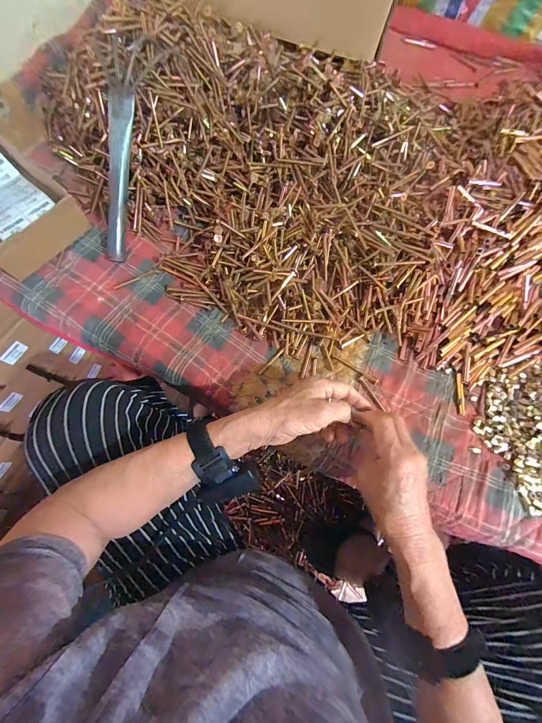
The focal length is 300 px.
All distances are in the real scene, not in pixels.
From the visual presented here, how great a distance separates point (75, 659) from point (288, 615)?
192 mm

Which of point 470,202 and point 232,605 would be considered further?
point 470,202

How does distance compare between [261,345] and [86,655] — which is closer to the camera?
[86,655]

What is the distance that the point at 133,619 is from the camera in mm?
237

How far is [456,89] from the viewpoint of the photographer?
609mm

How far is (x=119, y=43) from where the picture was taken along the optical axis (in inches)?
16.28

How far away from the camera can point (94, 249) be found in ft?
1.519

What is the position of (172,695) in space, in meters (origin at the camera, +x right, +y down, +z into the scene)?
(-0.068, 0.230, 0.207)

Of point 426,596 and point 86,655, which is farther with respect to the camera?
point 426,596

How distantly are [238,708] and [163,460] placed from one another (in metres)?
0.190

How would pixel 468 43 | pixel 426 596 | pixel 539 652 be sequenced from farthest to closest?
pixel 468 43 → pixel 539 652 → pixel 426 596

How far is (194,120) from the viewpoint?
1.567ft

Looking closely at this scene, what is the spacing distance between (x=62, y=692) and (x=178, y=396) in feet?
2.153

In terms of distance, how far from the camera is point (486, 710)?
0.798 feet

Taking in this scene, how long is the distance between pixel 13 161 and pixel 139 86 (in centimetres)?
23.8

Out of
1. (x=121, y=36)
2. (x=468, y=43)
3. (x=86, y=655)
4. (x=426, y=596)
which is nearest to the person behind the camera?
(x=86, y=655)

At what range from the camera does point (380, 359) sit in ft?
1.411

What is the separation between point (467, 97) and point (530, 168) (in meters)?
0.275

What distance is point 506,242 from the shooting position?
0.448m

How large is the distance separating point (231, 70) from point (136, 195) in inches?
10.26

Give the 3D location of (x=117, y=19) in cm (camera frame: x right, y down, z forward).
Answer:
(-22.8, -50.7, 44.5)

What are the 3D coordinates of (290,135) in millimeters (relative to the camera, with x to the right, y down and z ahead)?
(32, -373, 495)

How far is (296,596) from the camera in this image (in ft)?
1.115
